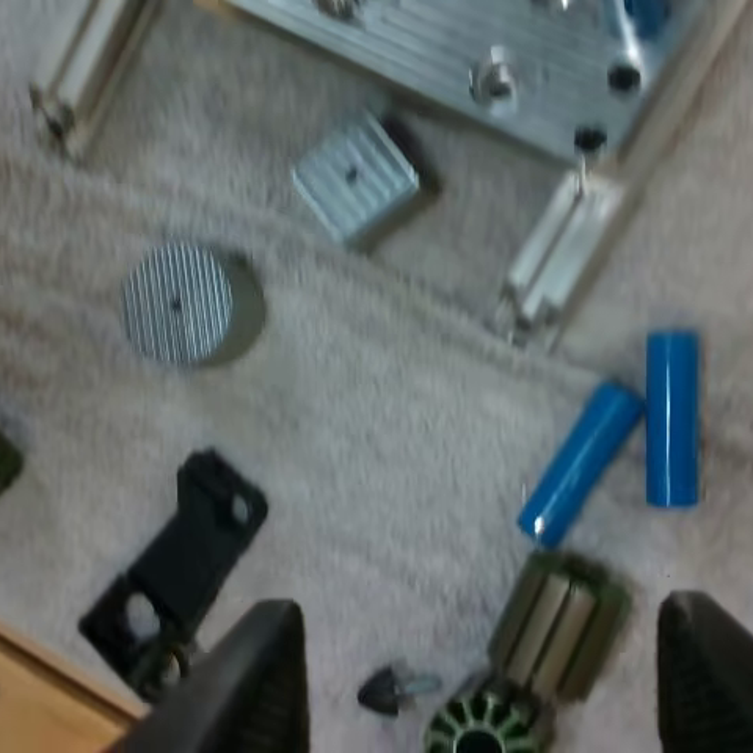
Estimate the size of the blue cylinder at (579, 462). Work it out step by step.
True span ≈ 6.4 cm
Opposite edges: (532, 537), (626, 390)
Span in the image = √((626 - 532)² + (537 - 390)²) = 174 px
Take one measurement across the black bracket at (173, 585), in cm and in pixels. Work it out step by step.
True span ≈ 9.2 cm
Opposite edges: (117, 672), (244, 479)
Span in the image = √((244 - 117)² + (672 - 479)²) = 231 px
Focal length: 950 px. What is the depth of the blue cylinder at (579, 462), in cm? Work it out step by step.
Distance = focal length × true span / span in the image = 950 × 6.4 / 174 = 34.9 cm
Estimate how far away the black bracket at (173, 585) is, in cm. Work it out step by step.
Distance = focal length × true span / span in the image = 950 × 9.2 / 231 = 37.8 cm
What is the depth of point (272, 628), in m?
0.101
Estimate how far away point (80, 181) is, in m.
0.423
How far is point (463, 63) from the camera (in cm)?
31.8
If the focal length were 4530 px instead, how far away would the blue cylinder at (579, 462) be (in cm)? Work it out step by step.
Distance = focal length × true span / span in the image = 4530 × 6.4 / 174 = 166.6 cm
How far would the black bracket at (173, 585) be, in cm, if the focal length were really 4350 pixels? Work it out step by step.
Distance = focal length × true span / span in the image = 4350 × 9.2 / 231 = 173.2 cm
